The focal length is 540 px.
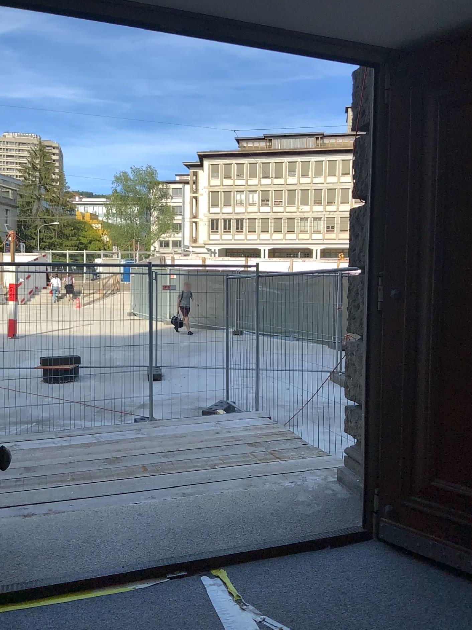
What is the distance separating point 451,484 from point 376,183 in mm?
1757

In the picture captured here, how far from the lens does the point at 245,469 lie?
4379mm

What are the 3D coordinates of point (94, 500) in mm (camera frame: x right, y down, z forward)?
(-981, 1284, 3740)

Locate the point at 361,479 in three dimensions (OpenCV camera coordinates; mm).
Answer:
(823, 1083, 3542)

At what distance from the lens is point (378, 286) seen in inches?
127

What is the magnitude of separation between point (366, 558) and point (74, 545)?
166 centimetres

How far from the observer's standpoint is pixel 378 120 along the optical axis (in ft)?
10.3

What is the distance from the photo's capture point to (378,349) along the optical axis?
10.7 ft

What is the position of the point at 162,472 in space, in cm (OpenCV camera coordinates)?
(-59, 125, 429)

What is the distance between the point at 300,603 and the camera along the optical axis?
265 cm

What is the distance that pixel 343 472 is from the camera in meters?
4.17

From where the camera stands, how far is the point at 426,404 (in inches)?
117

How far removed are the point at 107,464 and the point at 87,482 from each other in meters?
0.36

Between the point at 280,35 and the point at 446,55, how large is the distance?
35.0 inches

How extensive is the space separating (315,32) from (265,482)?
10.1 feet

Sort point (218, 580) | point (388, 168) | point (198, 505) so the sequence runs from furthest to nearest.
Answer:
point (198, 505) → point (388, 168) → point (218, 580)

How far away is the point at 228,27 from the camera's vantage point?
110 inches

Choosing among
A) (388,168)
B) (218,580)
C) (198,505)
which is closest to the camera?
(218,580)

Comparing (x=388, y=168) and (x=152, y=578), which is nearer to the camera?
(x=152, y=578)

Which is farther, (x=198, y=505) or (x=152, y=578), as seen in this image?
(x=198, y=505)

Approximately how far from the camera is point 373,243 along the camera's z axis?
10.7 feet

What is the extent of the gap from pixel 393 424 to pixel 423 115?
176 centimetres
